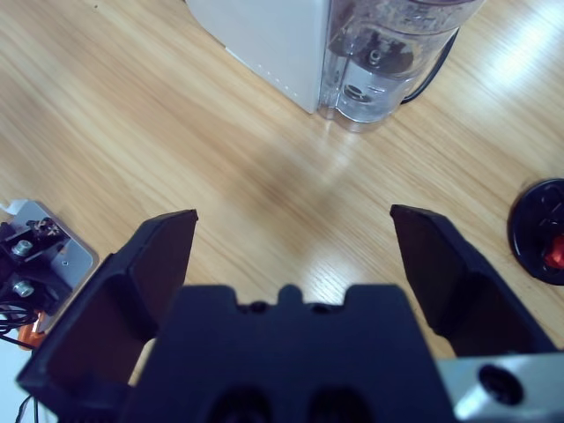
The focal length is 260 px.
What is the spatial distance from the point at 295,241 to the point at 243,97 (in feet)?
0.562

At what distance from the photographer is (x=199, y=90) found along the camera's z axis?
0.295 metres

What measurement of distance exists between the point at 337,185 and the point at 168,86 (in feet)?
0.728

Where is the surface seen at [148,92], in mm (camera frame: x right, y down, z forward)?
(-161, -150, 297)

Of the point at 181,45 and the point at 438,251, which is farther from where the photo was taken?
the point at 181,45

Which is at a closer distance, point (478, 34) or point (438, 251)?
point (438, 251)

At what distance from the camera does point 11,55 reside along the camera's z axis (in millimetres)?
308

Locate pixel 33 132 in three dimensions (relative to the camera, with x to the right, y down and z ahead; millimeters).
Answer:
(-304, -109, 302)

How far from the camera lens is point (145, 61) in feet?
0.981

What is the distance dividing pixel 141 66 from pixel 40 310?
11.44 inches

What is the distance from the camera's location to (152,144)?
0.295 metres

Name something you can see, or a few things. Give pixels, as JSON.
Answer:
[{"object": "clear water tank", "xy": [388, 53]}]

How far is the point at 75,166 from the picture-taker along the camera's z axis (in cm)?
29.7

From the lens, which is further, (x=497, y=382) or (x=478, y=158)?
(x=478, y=158)

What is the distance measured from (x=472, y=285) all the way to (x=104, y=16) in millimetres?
447

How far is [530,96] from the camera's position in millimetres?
278

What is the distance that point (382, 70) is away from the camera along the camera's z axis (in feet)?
0.579

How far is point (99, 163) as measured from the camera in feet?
0.972
